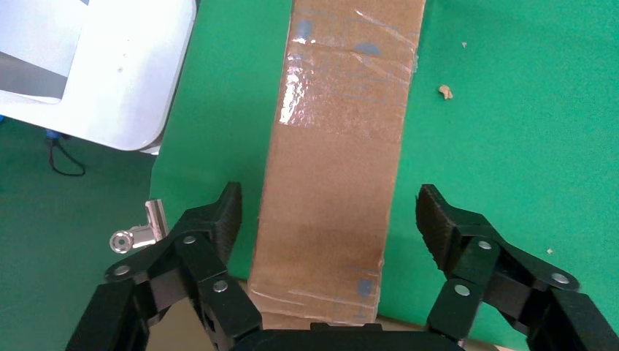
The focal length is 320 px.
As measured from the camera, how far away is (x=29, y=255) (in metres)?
1.053

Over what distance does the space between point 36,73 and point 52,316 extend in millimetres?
809

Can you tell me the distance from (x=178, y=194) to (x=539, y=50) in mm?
425

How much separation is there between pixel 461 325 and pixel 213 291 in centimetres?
6.3

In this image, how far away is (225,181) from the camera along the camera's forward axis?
36.9 centimetres

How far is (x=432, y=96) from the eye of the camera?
1.114ft

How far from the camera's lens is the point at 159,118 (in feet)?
2.426

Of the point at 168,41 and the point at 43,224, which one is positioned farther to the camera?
the point at 43,224

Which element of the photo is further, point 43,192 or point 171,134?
point 43,192

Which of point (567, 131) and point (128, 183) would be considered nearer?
point (567, 131)

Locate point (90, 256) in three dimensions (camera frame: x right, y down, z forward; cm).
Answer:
(-73.0, 25.4, 104.0)

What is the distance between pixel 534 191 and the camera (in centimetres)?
32.8

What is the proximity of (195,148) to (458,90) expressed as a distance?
30.0 cm

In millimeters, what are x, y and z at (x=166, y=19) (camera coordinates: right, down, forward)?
(-339, -374, 740)

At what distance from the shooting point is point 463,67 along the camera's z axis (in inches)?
13.22

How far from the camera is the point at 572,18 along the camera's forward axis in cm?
32.4

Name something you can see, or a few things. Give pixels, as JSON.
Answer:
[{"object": "cardboard box", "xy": [336, 168]}]

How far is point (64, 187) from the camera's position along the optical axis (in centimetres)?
103.7
